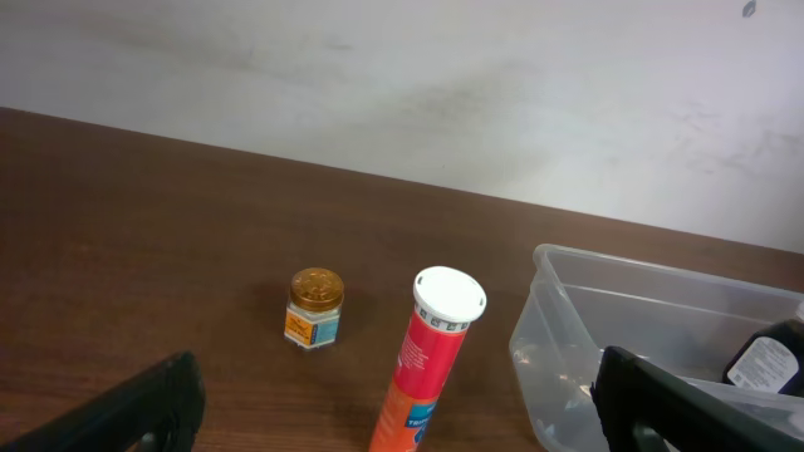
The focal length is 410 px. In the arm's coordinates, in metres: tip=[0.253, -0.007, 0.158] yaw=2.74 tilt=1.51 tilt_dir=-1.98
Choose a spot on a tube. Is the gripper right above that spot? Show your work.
Tube: at (427, 364)
Where the gripper would land: below the picture
Error right in the picture ≈ 0.026 m
Error up in the picture ≈ 0.063 m
Picture right, in the arm's axes = (cos(yaw), sin(yaw)) = (cos(2.74), sin(2.74)) = (-0.920, 0.391)
Picture up, in the arm's axes = (-sin(yaw), cos(yaw)) = (-0.391, -0.920)
Move = error right · picture right + error up · picture up = 0.026 · (-0.920, 0.391) + 0.063 · (-0.391, -0.920) = (-0.049, -0.048) m
New position = tip + move = (0.253, -0.007) + (-0.049, -0.048) = (0.204, -0.055) m
Distance to move = √((-0.049)² + (-0.048)²) = 0.069 m
Lined up (within 0.02 m)? 0.069 ≥ 0.02, so no
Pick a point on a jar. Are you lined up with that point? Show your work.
Jar: at (314, 308)
Where the gripper would land: below the picture
Error right in the picture ≈ -0.035 m
Error up in the picture ≈ 0.159 m
Picture right, in the arm's axes = (cos(yaw), sin(yaw)) = (cos(2.74), sin(2.74)) = (-0.920, 0.391)
Picture up, in the arm's axes = (-sin(yaw), cos(yaw)) = (-0.391, -0.920)
Move = error right · picture right + error up · picture up = -0.035 · (-0.920, 0.391) + 0.159 · (-0.391, -0.920) = (-0.030, -0.160) m
New position = tip + move = (0.253, -0.007) + (-0.030, -0.160) = (0.223, -0.167) m
Distance to move = √((-0.030)² + (-0.160)²) = 0.163 m
Lined up (within 0.02 m)? 0.163 ≥ 0.02, so no
